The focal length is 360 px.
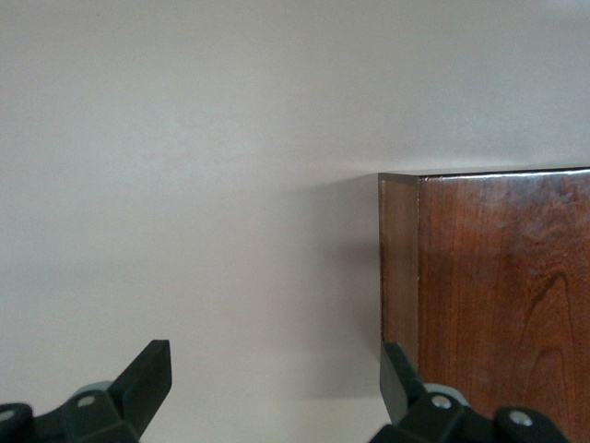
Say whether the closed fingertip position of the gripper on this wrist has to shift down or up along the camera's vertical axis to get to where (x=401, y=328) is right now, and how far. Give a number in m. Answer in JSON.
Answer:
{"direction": "down", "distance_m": 0.079}

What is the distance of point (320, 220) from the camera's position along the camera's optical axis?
608 mm

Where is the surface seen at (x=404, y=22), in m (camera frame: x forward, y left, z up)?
(0.557, -0.167, 0.318)

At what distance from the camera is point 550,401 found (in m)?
0.421

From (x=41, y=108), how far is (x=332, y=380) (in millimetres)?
687

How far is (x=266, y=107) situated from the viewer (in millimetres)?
581

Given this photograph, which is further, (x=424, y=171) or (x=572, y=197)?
(x=424, y=171)

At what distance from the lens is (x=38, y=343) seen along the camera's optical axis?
2.142 feet

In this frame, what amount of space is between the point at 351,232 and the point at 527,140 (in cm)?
32.3

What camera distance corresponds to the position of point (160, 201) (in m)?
0.608

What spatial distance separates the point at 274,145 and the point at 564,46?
19.00 inches

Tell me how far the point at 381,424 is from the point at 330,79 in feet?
2.040

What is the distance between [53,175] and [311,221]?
17.61 inches

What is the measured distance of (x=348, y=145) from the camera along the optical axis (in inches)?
23.13

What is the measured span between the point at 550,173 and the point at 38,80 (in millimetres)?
748

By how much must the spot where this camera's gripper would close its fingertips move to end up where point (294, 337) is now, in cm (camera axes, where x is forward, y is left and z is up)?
(47.7, -0.4, -13.8)

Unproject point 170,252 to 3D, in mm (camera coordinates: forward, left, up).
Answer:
(622, 223, -47)

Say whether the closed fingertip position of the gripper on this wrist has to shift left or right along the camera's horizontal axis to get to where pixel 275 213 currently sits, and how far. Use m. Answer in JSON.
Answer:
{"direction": "left", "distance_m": 0.028}

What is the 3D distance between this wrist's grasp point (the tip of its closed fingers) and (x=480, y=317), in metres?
0.329

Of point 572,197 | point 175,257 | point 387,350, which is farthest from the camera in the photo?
point 175,257

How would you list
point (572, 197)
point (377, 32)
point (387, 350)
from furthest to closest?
point (377, 32)
point (572, 197)
point (387, 350)

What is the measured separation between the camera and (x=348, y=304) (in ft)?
2.067

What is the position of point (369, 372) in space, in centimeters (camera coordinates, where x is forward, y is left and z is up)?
(64.9, -13.0, -26.8)

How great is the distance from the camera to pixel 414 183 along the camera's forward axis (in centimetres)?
39.7

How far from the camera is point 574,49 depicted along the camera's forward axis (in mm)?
558

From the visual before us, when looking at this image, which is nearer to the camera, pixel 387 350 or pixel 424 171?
pixel 387 350
